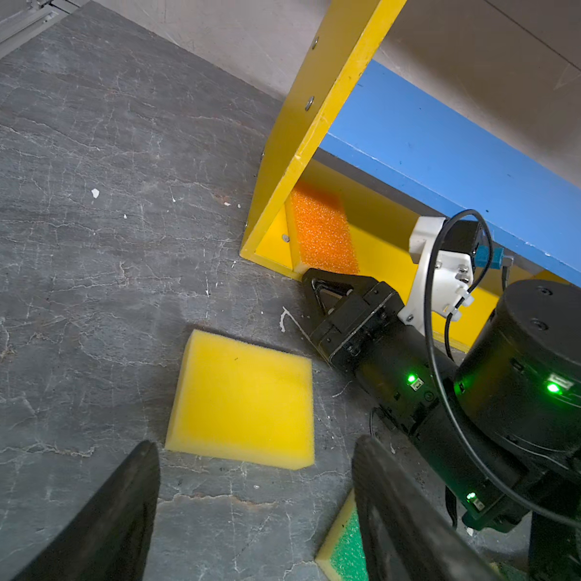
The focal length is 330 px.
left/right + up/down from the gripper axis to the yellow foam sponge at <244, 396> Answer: Left by 7 mm, then down by 82 mm
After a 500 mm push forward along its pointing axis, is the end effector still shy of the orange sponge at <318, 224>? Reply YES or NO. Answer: NO
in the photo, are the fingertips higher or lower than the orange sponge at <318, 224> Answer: Lower
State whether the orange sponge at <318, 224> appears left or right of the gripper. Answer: Right
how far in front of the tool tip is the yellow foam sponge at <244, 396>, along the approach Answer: ~105 mm
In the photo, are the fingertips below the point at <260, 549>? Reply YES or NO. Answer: NO
